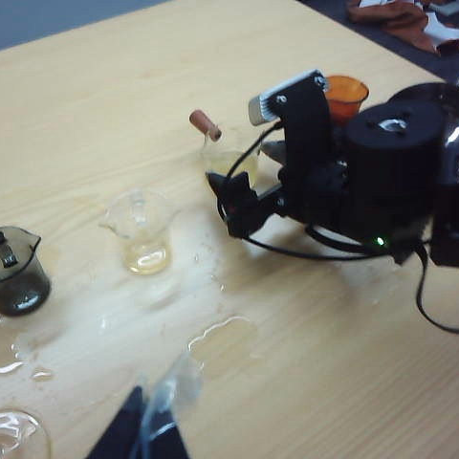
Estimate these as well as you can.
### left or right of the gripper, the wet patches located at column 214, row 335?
right

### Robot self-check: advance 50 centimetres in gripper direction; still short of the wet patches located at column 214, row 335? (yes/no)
no

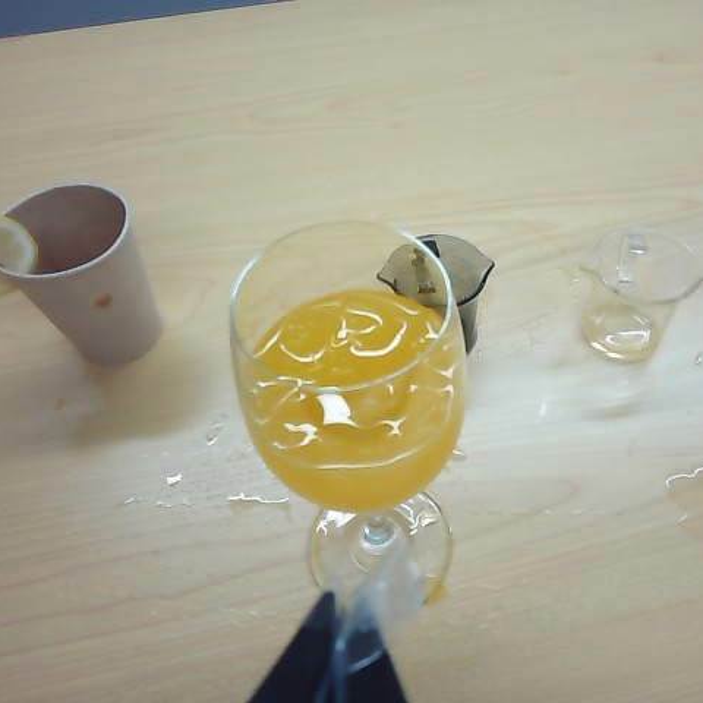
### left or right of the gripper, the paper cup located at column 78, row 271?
left

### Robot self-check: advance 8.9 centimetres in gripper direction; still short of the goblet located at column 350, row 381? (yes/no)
yes

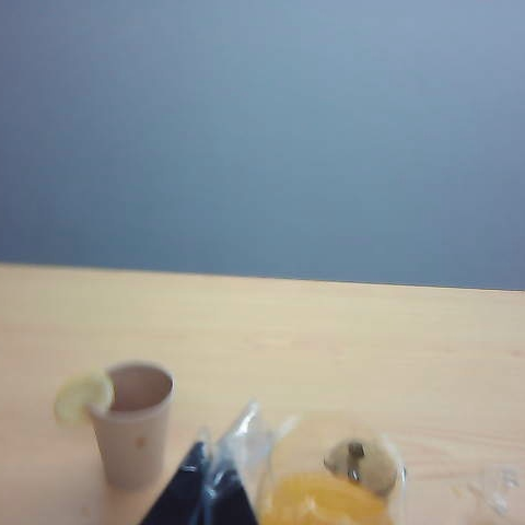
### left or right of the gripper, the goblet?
right

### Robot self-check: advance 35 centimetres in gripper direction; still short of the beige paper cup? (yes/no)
no

